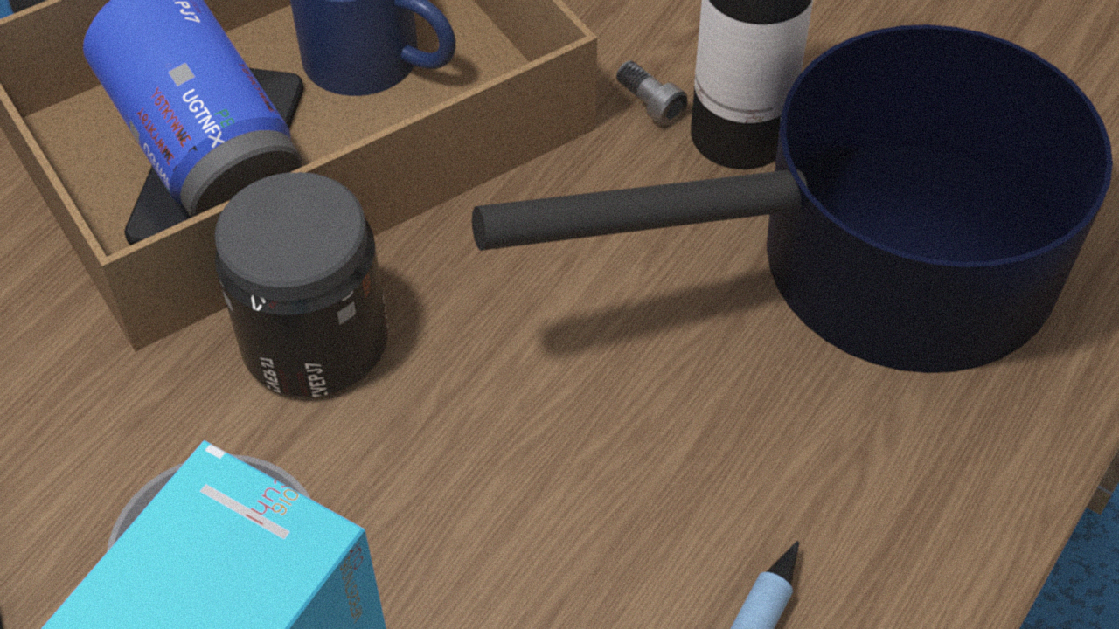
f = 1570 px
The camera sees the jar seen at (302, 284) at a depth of 75.6 cm.
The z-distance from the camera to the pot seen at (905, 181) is 91.6 cm.
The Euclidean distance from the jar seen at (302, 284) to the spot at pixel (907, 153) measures 38.1 cm.
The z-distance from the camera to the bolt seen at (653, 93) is 93.9 cm.
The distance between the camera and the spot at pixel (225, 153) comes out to 83.2 cm.
